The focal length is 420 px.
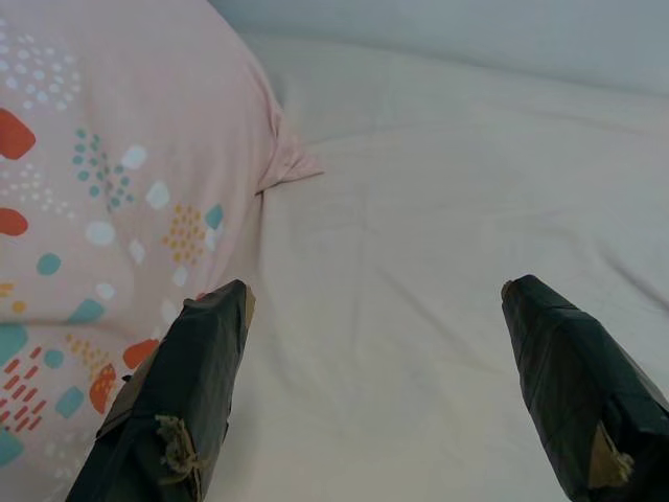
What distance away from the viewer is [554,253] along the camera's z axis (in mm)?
492

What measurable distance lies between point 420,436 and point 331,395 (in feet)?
0.28

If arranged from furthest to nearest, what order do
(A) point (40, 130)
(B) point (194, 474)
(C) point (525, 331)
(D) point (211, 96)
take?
1. (D) point (211, 96)
2. (A) point (40, 130)
3. (C) point (525, 331)
4. (B) point (194, 474)

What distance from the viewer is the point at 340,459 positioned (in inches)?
13.59

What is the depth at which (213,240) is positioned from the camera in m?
0.41

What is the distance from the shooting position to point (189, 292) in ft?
1.25

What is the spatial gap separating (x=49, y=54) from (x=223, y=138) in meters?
0.16

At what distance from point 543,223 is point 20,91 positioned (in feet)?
1.74

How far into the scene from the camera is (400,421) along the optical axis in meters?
0.36

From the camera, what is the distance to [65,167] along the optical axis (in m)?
0.29

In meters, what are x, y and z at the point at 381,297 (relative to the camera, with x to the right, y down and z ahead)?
(0.046, 0.057, 0.440)

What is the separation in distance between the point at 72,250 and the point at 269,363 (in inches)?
7.58

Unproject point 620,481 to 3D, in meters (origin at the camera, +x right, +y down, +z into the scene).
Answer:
(0.042, 0.036, 0.062)

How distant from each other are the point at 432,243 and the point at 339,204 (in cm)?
12.1

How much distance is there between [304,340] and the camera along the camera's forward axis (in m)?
0.41

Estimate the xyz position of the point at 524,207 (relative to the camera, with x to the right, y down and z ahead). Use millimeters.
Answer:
(239, -45, 534)

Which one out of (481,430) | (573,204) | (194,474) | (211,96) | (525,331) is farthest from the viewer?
(573,204)

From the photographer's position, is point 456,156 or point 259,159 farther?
point 456,156

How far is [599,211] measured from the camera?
538 millimetres

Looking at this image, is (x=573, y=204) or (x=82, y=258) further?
(x=573, y=204)

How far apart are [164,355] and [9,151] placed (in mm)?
271

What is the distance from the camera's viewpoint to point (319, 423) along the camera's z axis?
14.24 inches
